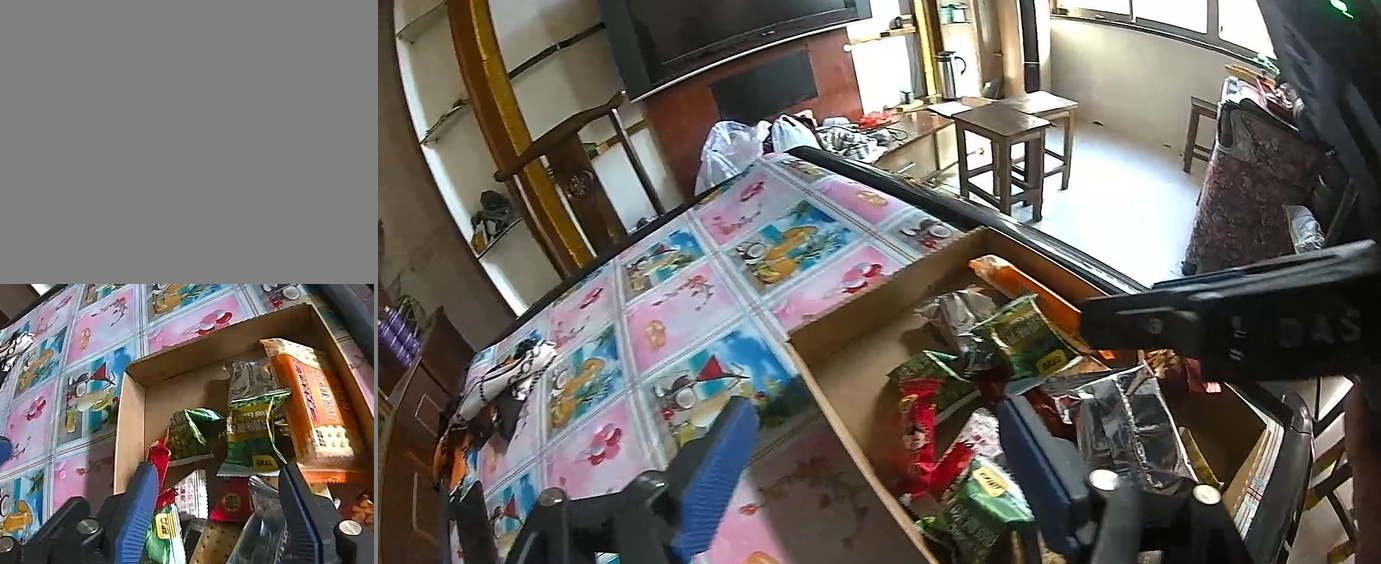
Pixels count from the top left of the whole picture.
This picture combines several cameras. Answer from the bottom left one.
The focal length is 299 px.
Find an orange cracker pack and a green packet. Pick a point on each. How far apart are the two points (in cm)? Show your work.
Orange cracker pack: pixel (313, 405), depth ≈ 19.6 cm
Green packet: pixel (254, 430), depth ≈ 19.9 cm
Offset across the image ≈ 4.3 cm
Depth offset = 19.9 - 19.6 = 0.3 cm
Distance = √(offset across the image² + depth offset²) = √(4.3² + 0.3²) = 4.3 cm
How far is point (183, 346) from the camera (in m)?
0.291
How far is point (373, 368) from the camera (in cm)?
24.4
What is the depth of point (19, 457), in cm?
35.8
